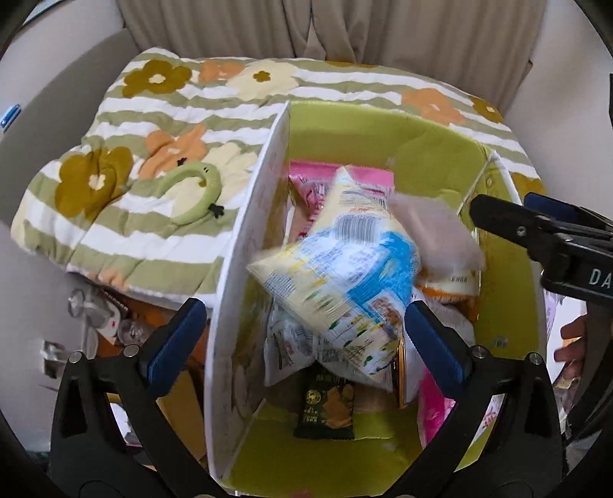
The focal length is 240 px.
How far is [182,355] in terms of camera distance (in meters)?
0.081

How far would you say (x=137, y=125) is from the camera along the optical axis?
0.584m

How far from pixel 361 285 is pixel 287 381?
0.468 ft

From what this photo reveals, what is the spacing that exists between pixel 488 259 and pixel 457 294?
5.7cm

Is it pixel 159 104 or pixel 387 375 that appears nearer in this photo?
pixel 387 375

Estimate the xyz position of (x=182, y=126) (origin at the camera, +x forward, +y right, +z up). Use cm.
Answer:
(66.5, -42.5, 37.8)

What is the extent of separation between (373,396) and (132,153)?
833mm

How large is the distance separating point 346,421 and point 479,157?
0.322 meters

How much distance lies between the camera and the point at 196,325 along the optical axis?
0.097 meters

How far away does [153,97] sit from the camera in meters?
0.637

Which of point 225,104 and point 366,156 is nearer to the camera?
point 366,156

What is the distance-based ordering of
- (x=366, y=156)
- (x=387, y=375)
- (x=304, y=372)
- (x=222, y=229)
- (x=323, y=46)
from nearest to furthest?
(x=387, y=375) → (x=304, y=372) → (x=366, y=156) → (x=222, y=229) → (x=323, y=46)

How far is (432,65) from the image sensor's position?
0.853 metres

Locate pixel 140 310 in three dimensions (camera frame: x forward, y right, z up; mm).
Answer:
(919, -825, -365)

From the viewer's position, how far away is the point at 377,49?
85.0 centimetres

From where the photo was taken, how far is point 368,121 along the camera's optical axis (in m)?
0.220

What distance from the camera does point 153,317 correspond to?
91.5cm
